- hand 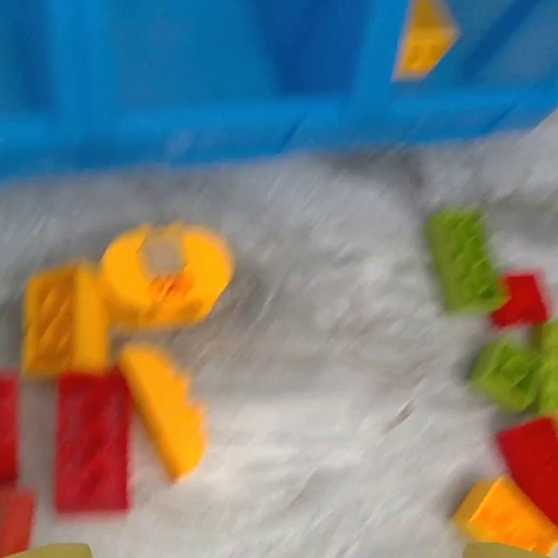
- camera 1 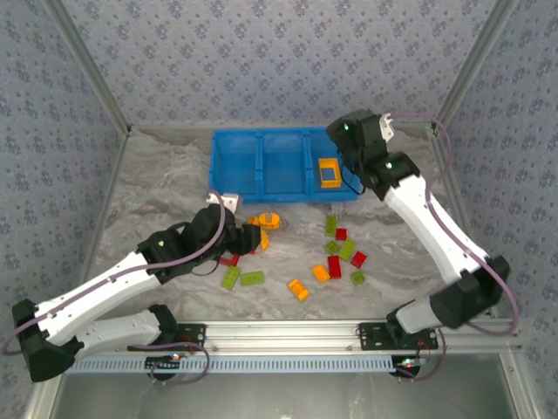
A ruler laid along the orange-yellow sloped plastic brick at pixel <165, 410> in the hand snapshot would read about 6.0 cm.
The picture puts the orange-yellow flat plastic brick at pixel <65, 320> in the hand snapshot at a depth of 27.4 cm.
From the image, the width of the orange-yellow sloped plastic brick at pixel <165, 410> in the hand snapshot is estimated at 2.6 cm.
